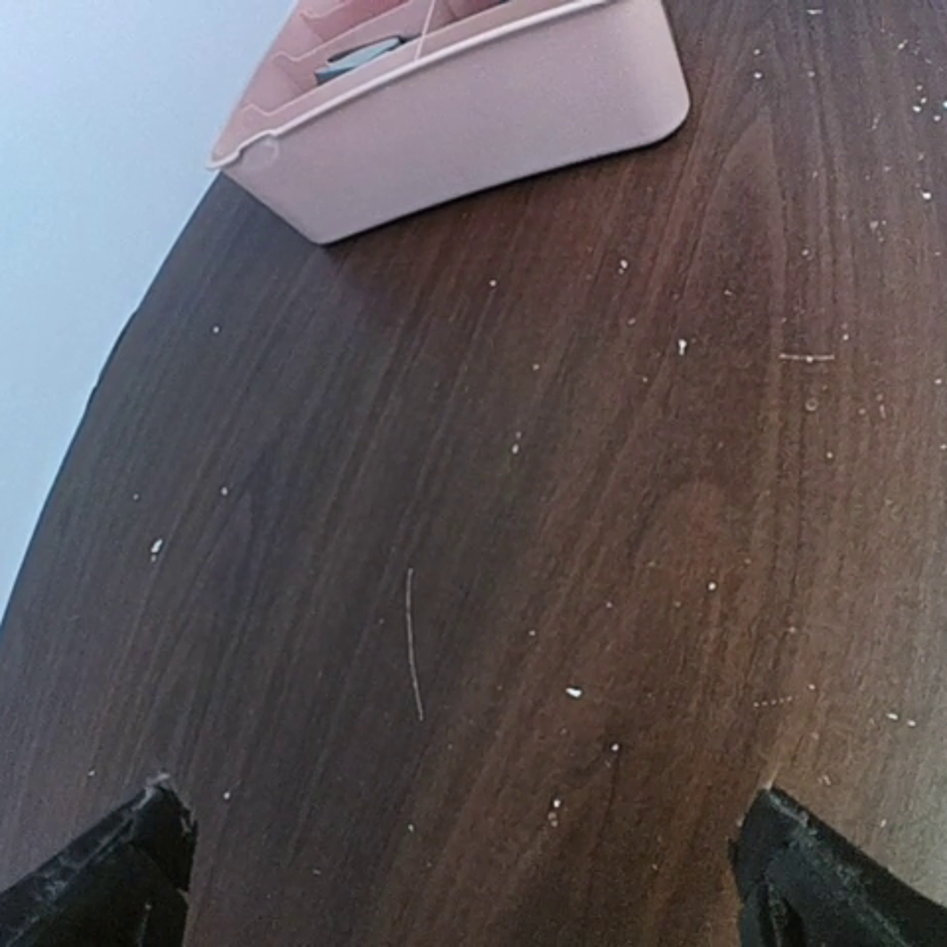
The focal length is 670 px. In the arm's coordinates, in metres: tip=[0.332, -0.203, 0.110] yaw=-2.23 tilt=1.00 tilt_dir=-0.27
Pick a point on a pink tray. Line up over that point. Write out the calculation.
Pink tray: pixel (508, 89)
Where the gripper would land: (634, 818)
Gap right in the image ≈ 0.000 m
Gap up in the image ≈ 0.264 m
Image right, in the arm's axes = (cos(yaw), sin(yaw)) = (cos(-2.23), sin(-2.23)) = (-0.612, -0.790)
Image up, in the arm's axes = (-sin(yaw), cos(yaw)) = (0.790, -0.612)
Move = gap right × image right + gap up × image up = 0.000 × (-0.612, -0.790) + 0.264 × (0.790, -0.612) = (0.209, -0.162) m
Target = tip + move = (0.332, -0.203) + (0.209, -0.162) = (0.541, -0.365) m
Length of the move = √(0.209² + (-0.162)²) = 0.264 m
Lined up before the move (within 0.02 m)? 0.264 ≥ 0.02, so no
